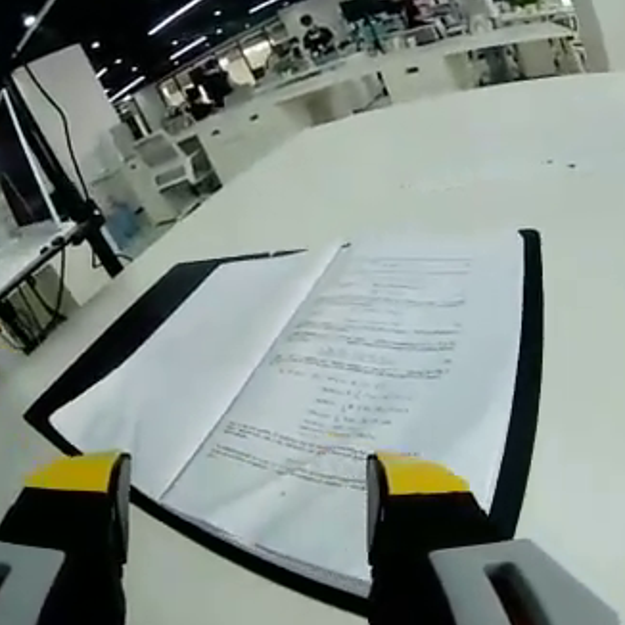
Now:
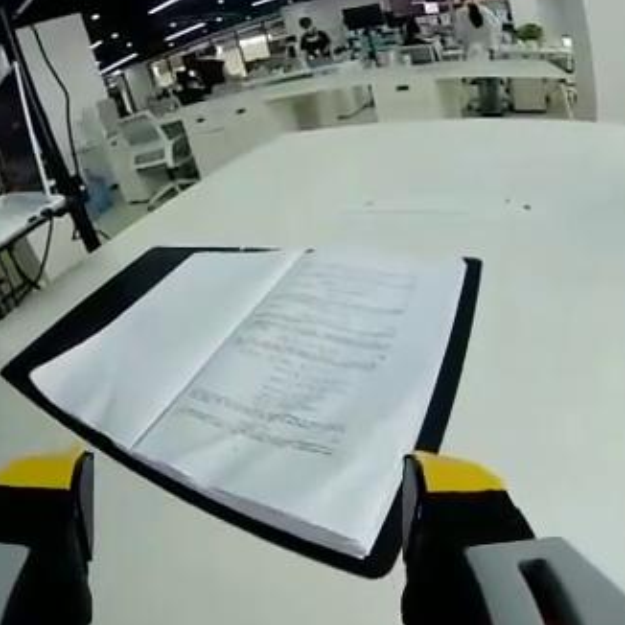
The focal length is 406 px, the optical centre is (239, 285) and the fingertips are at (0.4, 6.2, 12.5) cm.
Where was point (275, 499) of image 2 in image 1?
[333, 555]
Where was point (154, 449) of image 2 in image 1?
[187, 500]
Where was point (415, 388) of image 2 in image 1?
[491, 394]
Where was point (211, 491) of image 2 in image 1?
[258, 550]
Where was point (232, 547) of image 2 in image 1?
[287, 614]
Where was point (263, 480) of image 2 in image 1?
[318, 531]
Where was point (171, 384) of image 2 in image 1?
[203, 418]
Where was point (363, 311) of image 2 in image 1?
[417, 307]
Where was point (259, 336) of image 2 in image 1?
[300, 351]
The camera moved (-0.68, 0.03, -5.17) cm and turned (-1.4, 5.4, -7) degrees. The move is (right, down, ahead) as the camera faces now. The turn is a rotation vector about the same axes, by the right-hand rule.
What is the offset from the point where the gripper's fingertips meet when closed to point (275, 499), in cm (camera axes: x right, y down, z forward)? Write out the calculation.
Match in image 1: (333, 555)
Lens distortion: too large to triangulate
Depth ≈ 20.6 cm
Right of the camera ≈ 2.0 cm
Down from the camera ≈ 12.1 cm
Offset = (right, down, depth) - fingertips = (2.0, 12.1, 20.6) - (0.4, 6.2, 12.5) = (1.6, 5.9, 8.1) cm
Would closing now pinch that exact spot? no
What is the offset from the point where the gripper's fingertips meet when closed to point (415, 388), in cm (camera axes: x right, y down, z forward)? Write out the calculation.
Match in image 1: (491, 394)
Lens distortion: too large to triangulate
Depth ≈ 25.3 cm
Right of the camera ≈ 12.0 cm
Down from the camera ≈ 7.0 cm
Offset = (right, down, depth) - fingertips = (12.0, 7.0, 25.3) - (0.4, 6.2, 12.5) = (11.6, 0.8, 12.8) cm
Would closing now pinch that exact spot? no
